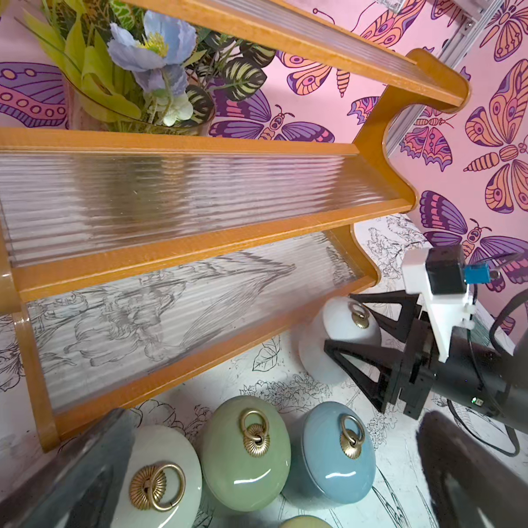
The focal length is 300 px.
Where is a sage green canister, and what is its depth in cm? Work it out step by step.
Position in the image: (245, 446)
Edge pixels: (200, 461), (289, 446)
Size in pixels = sqrt((289 - 200)**2 + (461 - 446)**2) = 90 px
Actual size ~ 7.0 cm
Depth = focal length * actual size / size in pixels = 300 * 7.0 / 90 = 23.3 cm
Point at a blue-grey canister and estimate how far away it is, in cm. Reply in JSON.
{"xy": [333, 459], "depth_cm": 24.7}
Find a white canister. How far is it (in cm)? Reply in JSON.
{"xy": [345, 321], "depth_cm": 32.4}
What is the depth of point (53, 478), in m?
0.07
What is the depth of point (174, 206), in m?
0.25
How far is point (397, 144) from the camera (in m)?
0.86
